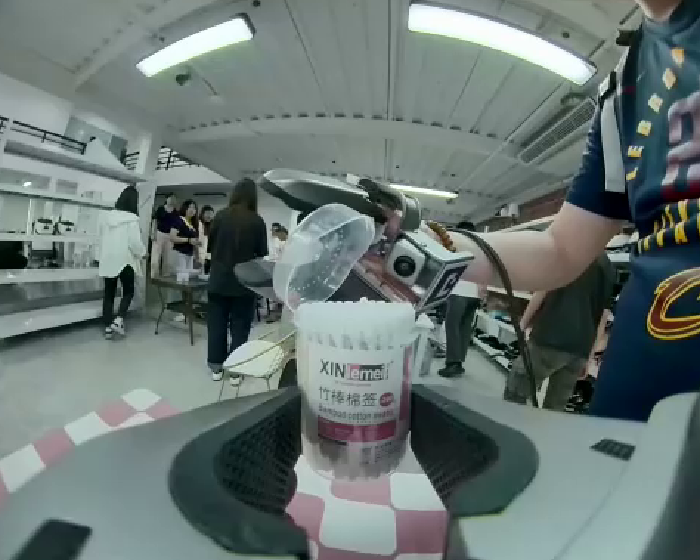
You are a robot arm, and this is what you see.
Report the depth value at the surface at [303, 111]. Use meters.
2.397 meters
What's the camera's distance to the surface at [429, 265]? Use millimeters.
175 millimeters
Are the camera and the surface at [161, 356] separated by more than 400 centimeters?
No
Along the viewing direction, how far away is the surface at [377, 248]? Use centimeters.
20.7 centimeters
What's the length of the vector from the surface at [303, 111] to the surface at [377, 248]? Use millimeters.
3086 millimeters
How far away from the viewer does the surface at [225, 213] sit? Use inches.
57.4 inches
